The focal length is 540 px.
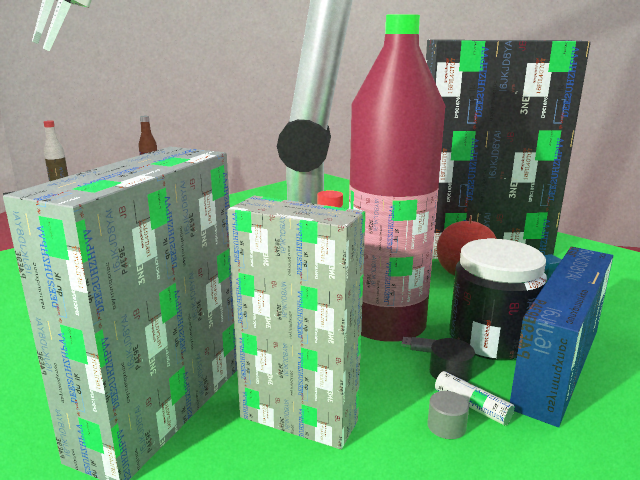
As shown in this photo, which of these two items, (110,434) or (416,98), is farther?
(416,98)

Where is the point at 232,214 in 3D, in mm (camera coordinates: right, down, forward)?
(-61, -18, 381)

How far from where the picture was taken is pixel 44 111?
340.1cm

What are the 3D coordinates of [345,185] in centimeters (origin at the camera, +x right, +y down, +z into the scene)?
(5.2, -11.1, 110.6)

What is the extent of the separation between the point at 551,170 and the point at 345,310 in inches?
18.44

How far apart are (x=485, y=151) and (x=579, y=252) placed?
0.675 feet

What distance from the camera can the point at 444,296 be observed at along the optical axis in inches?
25.64

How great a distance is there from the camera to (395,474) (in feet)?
1.285

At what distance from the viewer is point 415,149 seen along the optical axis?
486 mm

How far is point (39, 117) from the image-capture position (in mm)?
3422

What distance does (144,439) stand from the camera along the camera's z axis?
39.4 cm

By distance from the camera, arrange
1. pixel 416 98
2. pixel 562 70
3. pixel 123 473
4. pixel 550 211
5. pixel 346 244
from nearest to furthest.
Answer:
pixel 346 244 < pixel 123 473 < pixel 416 98 < pixel 562 70 < pixel 550 211

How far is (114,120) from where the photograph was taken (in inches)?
131.23

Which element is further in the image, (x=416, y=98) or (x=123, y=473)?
(x=416, y=98)

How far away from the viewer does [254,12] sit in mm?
2950

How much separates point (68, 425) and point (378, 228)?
0.303 meters

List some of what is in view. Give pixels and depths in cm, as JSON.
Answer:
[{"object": "cylinder", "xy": [452, 358], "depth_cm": 48.6}]

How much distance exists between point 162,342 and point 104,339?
6.0cm
